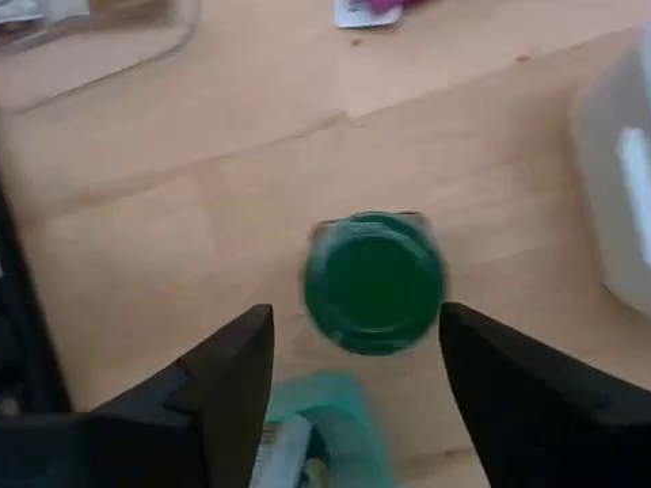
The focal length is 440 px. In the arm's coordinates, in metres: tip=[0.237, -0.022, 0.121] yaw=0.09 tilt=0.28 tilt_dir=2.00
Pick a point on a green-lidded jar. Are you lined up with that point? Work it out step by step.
Green-lidded jar: pixel (375, 273)
Spot straight below the gripper: (351, 302)
Error right in the image ≈ 0.007 m
Error up in the image ≈ 0.009 m
Image right, in the arm's axes = (cos(yaw), sin(yaw)) = (cos(0.09), sin(0.09)) = (0.996, 0.090)
Image up, in the arm's axes = (-sin(yaw), cos(yaw)) = (-0.090, 0.996)
Move = error right * image right + error up * image up = 0.007 * (0.996, 0.090) + 0.009 * (-0.090, 0.996) = (0.006, 0.010) m
New position = tip + move = (0.237, -0.022) + (0.006, 0.010) = (0.243, -0.012) m
Distance to move = sqrt(0.006^2 + 0.010^2) = 0.012 m
Lined up (within 0.02 m)? 0.012 < 0.02, so yes
